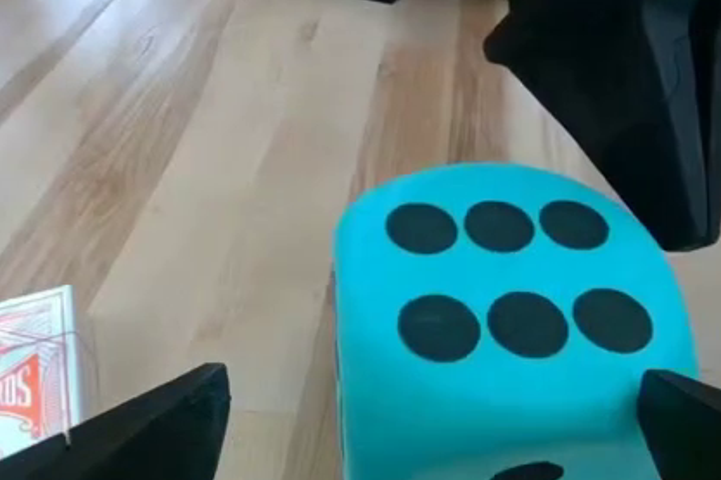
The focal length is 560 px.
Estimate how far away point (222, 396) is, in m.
0.104
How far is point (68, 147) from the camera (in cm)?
26.9
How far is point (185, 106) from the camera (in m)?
0.295
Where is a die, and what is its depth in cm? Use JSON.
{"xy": [514, 353], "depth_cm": 10.9}
